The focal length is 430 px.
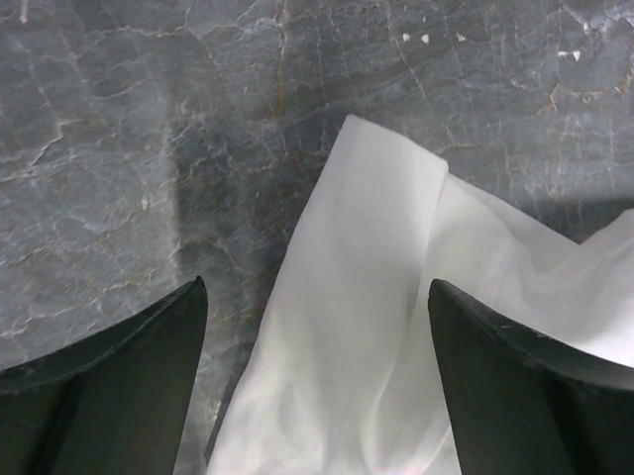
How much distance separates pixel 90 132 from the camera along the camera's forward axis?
154mm

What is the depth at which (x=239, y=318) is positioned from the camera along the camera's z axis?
0.184m

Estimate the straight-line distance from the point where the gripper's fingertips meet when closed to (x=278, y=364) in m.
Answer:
0.034

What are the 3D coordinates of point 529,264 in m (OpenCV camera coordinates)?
(0.086, 0.011, 0.171)

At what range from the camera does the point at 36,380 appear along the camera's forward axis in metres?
0.069

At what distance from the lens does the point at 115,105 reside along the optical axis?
15.2cm

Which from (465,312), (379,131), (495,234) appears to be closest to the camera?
(465,312)

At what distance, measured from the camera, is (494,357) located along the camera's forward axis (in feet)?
0.306

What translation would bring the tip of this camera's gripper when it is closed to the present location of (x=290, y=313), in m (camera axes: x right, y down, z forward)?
(-0.010, 0.008, 0.004)

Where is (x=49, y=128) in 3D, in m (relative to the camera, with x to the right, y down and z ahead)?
(-0.095, -0.039, 0.152)

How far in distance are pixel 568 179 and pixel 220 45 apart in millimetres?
149

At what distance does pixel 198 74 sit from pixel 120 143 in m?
0.038

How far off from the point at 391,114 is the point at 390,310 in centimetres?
7.4

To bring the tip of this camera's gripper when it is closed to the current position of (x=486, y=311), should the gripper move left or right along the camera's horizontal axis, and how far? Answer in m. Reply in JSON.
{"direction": "right", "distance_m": 0.044}

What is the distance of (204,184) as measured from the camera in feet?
0.539

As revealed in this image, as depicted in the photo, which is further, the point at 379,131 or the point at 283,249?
the point at 283,249

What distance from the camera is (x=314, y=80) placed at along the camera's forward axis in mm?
156

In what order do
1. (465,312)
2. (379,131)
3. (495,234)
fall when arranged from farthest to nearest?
(495,234) > (379,131) > (465,312)

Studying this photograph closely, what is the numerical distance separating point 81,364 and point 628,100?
8.16 inches

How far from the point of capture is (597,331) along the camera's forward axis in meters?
0.138

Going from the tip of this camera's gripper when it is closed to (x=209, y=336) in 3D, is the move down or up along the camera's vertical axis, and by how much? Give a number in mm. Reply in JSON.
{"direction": "down", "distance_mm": 24}

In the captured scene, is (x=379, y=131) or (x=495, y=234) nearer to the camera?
(x=379, y=131)

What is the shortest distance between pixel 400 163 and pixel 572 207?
0.298 ft

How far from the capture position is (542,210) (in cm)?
18.1

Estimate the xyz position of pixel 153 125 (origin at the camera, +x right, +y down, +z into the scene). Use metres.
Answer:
(-0.059, -0.041, 0.156)

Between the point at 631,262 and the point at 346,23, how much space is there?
13.5 centimetres

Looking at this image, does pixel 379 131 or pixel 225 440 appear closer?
pixel 379 131
